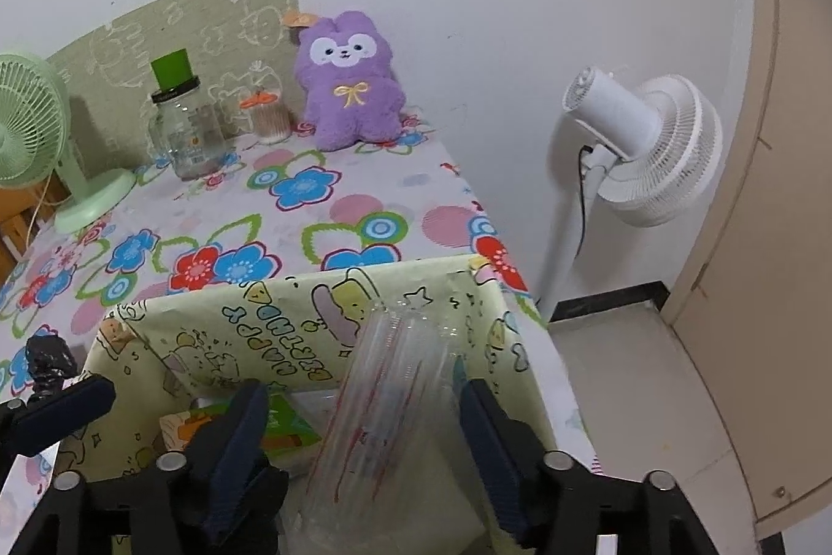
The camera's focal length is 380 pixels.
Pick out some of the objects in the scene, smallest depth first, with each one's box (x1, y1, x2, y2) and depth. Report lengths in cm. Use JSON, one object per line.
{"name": "clear plastic tube", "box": [301, 308, 451, 547], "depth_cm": 14.7}
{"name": "white fan", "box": [538, 67, 723, 320], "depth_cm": 41.4}
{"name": "purple plush toy", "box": [295, 11, 405, 151], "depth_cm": 43.3}
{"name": "glass jar", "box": [148, 77, 228, 180], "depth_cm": 43.7}

